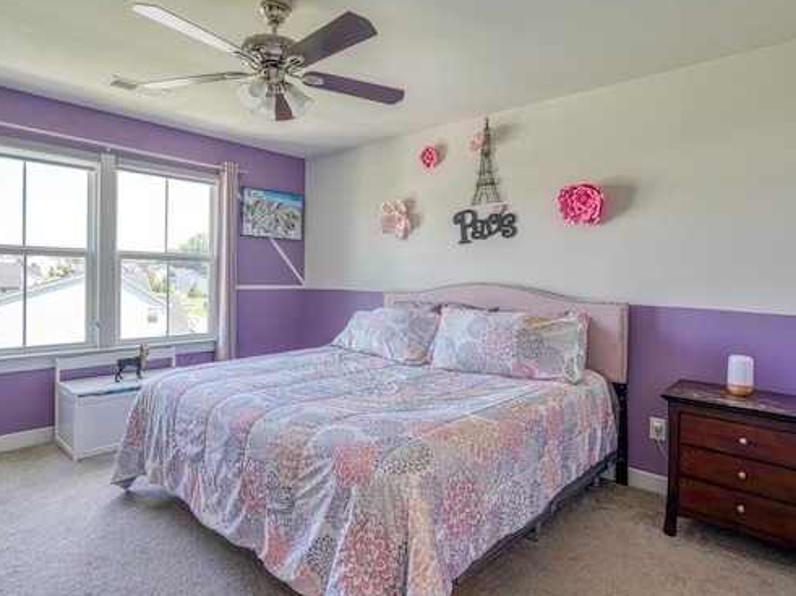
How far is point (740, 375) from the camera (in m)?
2.340
